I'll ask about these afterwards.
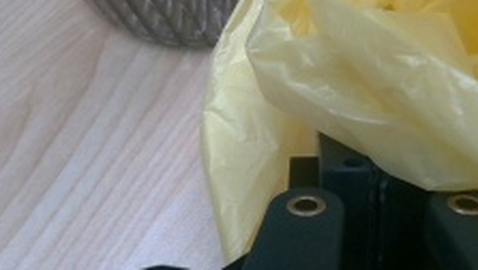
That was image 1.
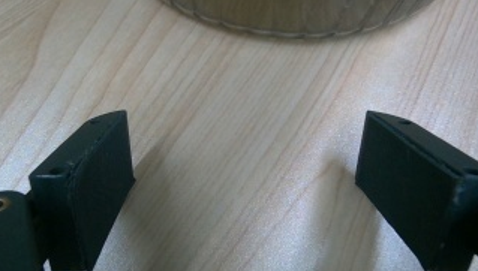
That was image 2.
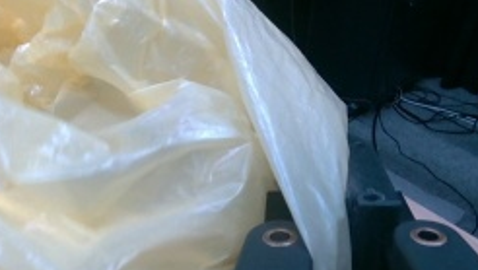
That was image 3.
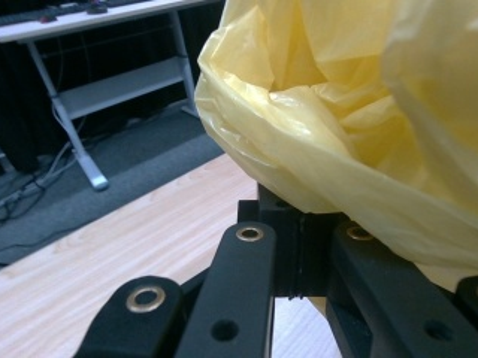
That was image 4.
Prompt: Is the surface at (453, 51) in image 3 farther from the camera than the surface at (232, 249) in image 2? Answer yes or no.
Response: yes

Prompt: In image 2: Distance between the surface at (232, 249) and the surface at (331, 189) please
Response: 3.6 cm

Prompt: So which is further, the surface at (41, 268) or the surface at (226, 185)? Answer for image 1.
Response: the surface at (41, 268)

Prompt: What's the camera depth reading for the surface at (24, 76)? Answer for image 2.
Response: 11.6 cm

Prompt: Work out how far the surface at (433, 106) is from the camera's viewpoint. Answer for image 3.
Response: 191.0 cm

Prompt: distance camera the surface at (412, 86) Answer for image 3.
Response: 203.6 cm

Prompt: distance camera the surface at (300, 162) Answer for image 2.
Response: 10.8 cm

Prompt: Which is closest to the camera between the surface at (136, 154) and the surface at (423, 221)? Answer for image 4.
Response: the surface at (423, 221)

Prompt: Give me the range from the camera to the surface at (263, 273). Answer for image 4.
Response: 6.3 cm

